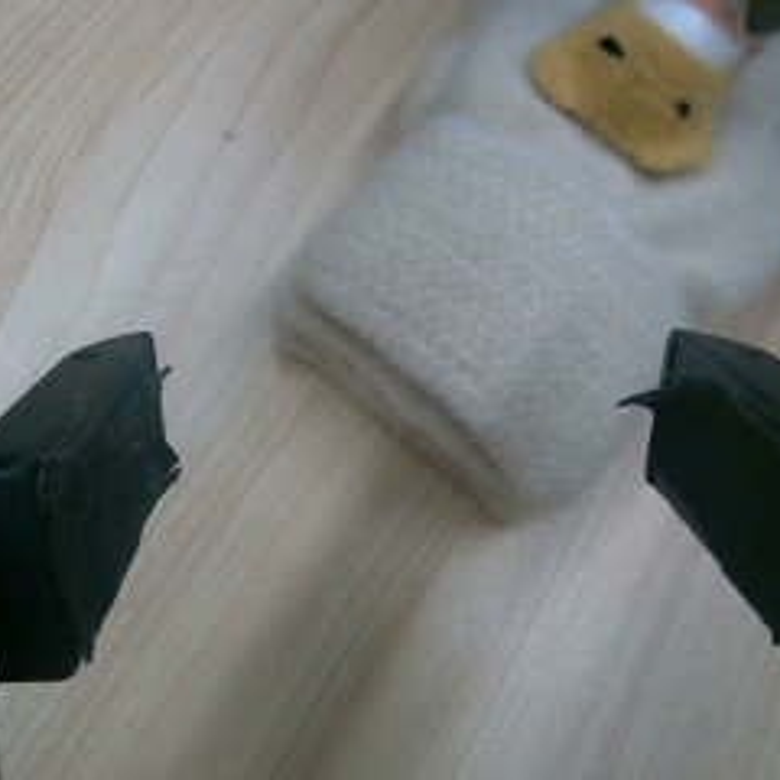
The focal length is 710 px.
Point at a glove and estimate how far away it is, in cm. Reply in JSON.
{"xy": [502, 274], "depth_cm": 13.6}
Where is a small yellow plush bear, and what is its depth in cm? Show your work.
Position in the image: (632, 73)
Opposite edges: (537, 87), (726, 87)
Span in pixels = 726 - 537 = 189 px
Actual span ≈ 3.6 cm
Depth = focal length × actual span / span in pixels = 710 × 3.6 / 189 = 13.5 cm
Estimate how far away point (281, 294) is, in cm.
17.1
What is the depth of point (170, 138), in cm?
18.3
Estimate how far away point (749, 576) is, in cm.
8.2
